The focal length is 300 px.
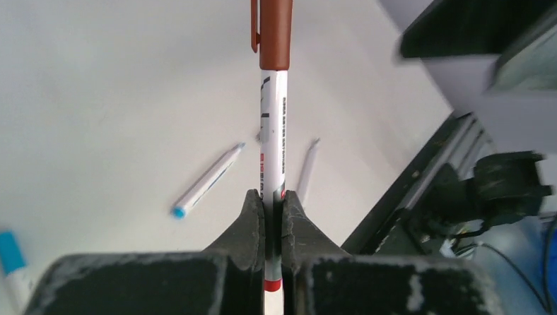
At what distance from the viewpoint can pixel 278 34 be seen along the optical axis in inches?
4.10

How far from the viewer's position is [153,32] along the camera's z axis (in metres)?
0.347

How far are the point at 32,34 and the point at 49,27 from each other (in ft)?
0.055

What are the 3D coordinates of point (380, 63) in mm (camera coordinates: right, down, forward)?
(192, -177, 571)

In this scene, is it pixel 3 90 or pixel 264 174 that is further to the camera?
pixel 3 90

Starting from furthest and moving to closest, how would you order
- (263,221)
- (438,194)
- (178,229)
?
(438,194) → (178,229) → (263,221)

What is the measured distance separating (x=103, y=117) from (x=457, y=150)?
0.612 metres

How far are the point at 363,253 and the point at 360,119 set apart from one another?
0.207 meters

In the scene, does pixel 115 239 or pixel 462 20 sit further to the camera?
pixel 115 239

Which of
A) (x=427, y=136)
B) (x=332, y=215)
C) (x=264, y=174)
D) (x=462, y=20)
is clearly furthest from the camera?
(x=427, y=136)

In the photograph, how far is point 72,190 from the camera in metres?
0.255

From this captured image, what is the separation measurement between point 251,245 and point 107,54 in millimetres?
312

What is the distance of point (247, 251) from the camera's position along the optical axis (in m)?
0.076

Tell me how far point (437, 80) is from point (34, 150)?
2.375 feet

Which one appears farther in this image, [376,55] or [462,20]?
[376,55]

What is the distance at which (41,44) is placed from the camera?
28.2cm

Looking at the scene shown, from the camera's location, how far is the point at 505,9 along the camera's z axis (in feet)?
0.548

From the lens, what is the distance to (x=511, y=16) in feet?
0.561

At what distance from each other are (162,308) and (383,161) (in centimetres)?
48.1

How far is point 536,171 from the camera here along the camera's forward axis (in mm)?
379

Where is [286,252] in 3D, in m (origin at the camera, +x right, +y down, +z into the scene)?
(0.002, 0.024, 0.076)

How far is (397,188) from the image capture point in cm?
47.6

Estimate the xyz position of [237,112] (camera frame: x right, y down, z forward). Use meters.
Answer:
(-0.049, -0.054, 0.368)
